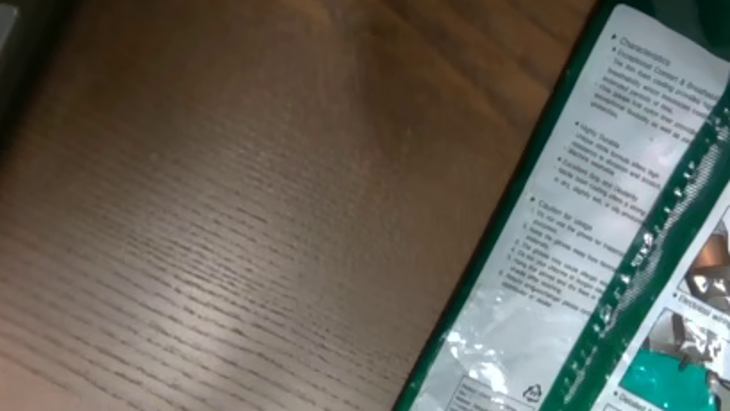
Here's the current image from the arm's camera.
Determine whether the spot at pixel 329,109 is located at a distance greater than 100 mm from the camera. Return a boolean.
true
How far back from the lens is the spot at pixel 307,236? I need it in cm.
23.7 cm
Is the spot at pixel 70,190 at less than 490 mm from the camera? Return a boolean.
true
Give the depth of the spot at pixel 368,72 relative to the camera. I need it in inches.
8.9 in
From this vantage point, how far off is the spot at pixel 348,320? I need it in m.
0.243 m
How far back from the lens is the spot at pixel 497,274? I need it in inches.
9.0 in
